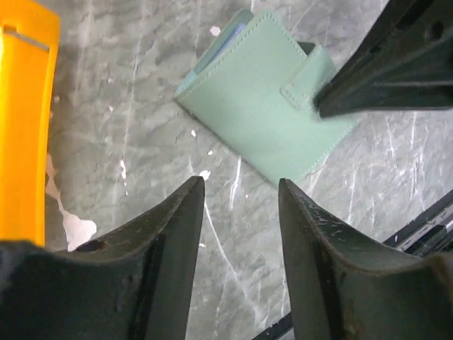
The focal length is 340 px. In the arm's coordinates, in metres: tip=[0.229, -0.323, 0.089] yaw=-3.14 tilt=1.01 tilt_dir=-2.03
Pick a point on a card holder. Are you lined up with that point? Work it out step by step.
Card holder: at (259, 103)
Spot straight below the gripper: (176, 172)
Offset right in the image ≈ 0.041 m
Offset up in the image ≈ 0.043 m
Image right, in the arm's axes = (cos(yaw), sin(yaw)) = (cos(-3.14), sin(-3.14)) = (-1.000, -0.002)
Image up, in the arm's axes = (-sin(yaw), cos(yaw)) = (0.002, -1.000)
Move = offset right * image right + offset up * image up = 0.041 * (-1.000, -0.002) + 0.043 * (0.002, -1.000) = (-0.041, -0.043) m
New position = tip + move = (0.229, -0.323) + (-0.041, -0.043) = (0.188, -0.366) m
Distance to move = sqrt((-0.041)^2 + (-0.043)^2) = 0.059 m
Lined up (within 0.02 m)? 0.059 >= 0.02, so no
